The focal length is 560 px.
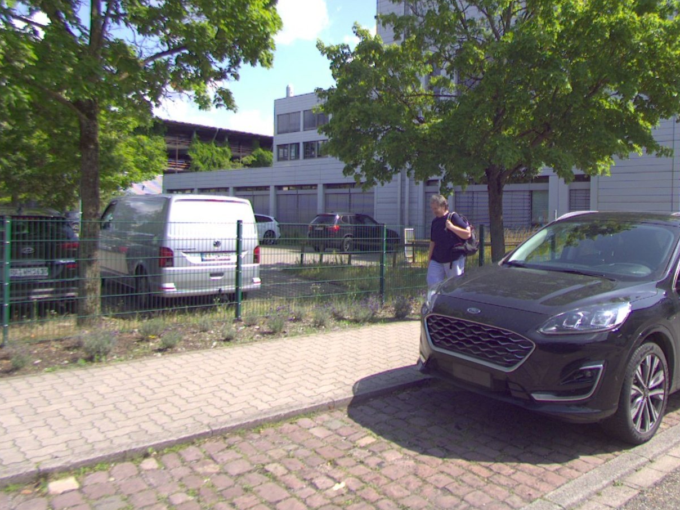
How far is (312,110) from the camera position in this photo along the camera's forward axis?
584 inches

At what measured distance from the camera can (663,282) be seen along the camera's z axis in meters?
4.18

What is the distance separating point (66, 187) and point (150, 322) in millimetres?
16940

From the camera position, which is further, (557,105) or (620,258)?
(557,105)

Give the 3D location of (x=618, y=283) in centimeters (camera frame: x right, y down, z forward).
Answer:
(209, 21, 404)

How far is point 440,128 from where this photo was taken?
10.7m

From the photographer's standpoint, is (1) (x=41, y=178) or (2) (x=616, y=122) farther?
(1) (x=41, y=178)

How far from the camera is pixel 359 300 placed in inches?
355

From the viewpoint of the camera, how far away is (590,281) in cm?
399

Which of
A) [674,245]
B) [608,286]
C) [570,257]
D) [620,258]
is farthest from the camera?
[570,257]

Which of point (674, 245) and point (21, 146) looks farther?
point (21, 146)

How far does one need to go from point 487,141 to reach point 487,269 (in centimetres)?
598

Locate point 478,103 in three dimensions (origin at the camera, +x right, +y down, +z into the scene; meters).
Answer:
(2.78, -2.92, 10.84)

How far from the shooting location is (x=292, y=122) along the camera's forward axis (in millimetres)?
66182

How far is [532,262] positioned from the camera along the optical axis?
16.5 feet

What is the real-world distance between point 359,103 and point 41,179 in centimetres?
1629

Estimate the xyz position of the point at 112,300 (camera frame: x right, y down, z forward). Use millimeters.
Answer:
(-4198, 793, 10902)

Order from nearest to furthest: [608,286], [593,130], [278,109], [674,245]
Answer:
[608,286] < [674,245] < [593,130] < [278,109]

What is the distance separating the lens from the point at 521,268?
4650 millimetres

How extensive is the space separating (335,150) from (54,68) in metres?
8.04

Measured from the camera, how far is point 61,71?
6.28m

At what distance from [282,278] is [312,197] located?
72.9 feet

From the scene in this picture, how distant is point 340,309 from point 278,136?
62.6 m
